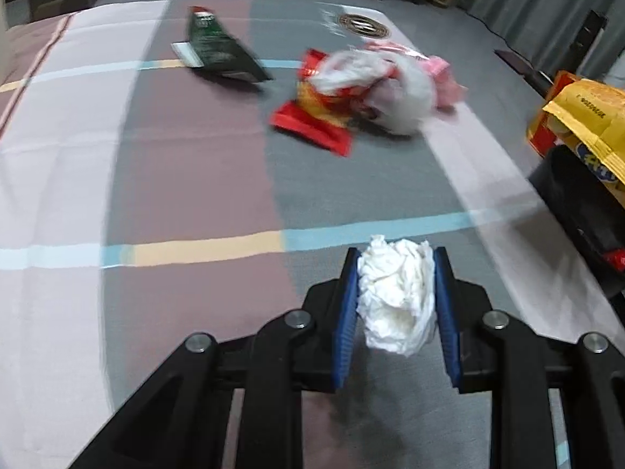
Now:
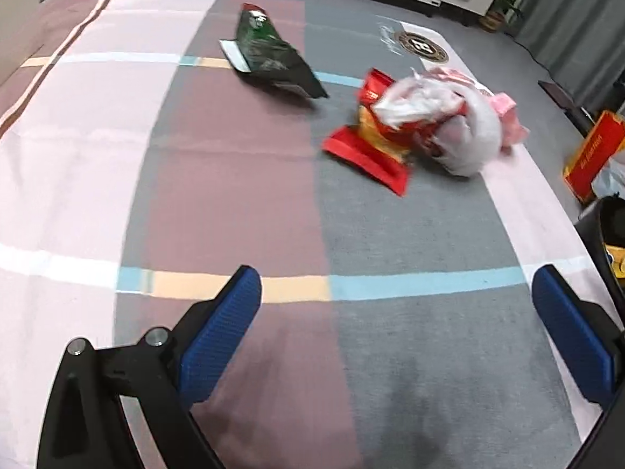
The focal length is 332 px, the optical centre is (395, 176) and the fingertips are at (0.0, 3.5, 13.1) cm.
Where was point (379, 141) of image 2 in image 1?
[320, 111]
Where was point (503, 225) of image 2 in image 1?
[446, 176]
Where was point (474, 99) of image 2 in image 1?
[404, 63]
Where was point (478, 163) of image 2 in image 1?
[415, 121]
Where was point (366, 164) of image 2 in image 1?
[310, 132]
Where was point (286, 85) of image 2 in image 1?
[234, 74]
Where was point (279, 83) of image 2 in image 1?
[227, 72]
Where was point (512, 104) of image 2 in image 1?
[445, 64]
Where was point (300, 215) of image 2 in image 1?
[254, 182]
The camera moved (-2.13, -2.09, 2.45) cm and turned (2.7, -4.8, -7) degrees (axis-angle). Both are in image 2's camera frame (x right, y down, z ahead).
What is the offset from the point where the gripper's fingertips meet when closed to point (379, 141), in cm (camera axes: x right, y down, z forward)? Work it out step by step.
Same point in image 1: (320, 111)
Lens distortion: too large to triangulate
Estimated depth ≈ 24.2 cm
Right of the camera = (x - centre x) × depth / focal length = (379 - 395) × 24.2 / 332 = -1.2 cm
Down from the camera = (y - centre y) × depth / focal length = (141 - 176) × 24.2 / 332 = -2.6 cm
Offset = (right, down, depth) - fingertips = (-1.2, -2.6, 24.2) - (0.0, 3.5, 13.1) = (-1.2, -6.1, 11.1) cm
Would the fingertips close on that exact spot? no
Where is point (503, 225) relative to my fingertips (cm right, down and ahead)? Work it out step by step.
Same point in image 1: (446, 176)
Lens distortion: too large to triangulate
Estimated depth ≈ 27.2 cm
Right of the camera ≈ 9.2 cm
Down from the camera ≈ 4.3 cm
Offset = (right, down, depth) - fingertips = (9.2, 4.3, 27.2) - (0.0, 3.5, 13.1) = (9.2, 0.8, 14.1) cm
Would the fingertips close on that exact spot? no
